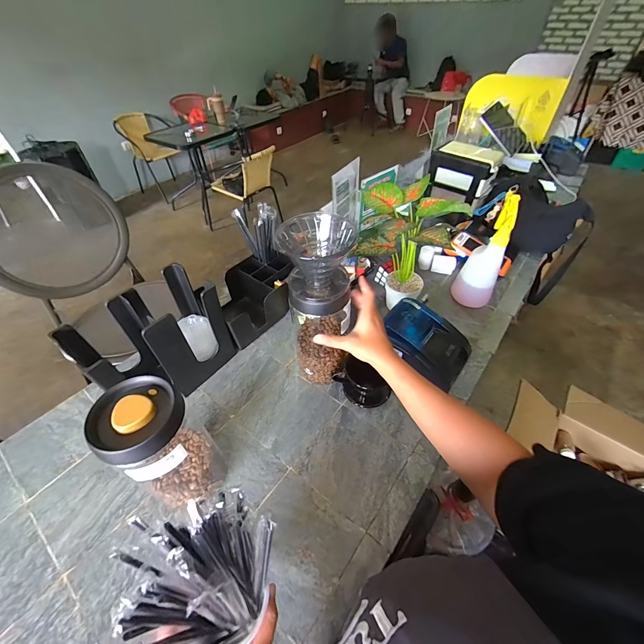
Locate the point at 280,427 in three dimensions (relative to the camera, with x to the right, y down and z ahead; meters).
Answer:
(-0.077, 0.195, 0.570)

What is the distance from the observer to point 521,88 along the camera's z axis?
4.167 ft

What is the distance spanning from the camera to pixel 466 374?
0.645 meters

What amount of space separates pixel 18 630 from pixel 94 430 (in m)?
0.311

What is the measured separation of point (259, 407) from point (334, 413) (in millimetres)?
148

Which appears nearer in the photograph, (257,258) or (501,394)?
(257,258)

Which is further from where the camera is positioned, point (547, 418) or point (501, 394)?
point (501, 394)

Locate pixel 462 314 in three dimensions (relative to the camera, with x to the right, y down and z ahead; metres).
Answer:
(0.350, -0.020, 0.769)

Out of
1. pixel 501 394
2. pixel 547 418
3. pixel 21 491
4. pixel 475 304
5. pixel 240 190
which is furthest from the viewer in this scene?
pixel 240 190

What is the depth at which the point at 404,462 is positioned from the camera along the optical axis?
0.523 metres

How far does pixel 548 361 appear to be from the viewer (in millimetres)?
1719

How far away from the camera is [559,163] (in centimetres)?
125.8

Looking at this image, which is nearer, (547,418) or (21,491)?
(21,491)

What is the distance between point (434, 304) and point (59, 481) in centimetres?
83.9

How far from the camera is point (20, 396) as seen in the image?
166.1 cm

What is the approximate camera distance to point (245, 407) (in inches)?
23.55

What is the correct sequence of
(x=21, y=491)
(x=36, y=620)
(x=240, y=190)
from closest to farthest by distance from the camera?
(x=36, y=620)
(x=21, y=491)
(x=240, y=190)

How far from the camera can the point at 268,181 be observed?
2.385 metres

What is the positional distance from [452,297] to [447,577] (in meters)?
0.671

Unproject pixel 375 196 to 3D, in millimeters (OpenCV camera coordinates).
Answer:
(111, -261, 643)

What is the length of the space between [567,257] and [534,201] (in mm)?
204

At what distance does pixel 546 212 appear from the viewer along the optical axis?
89.4 centimetres

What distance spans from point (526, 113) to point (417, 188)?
116.0cm
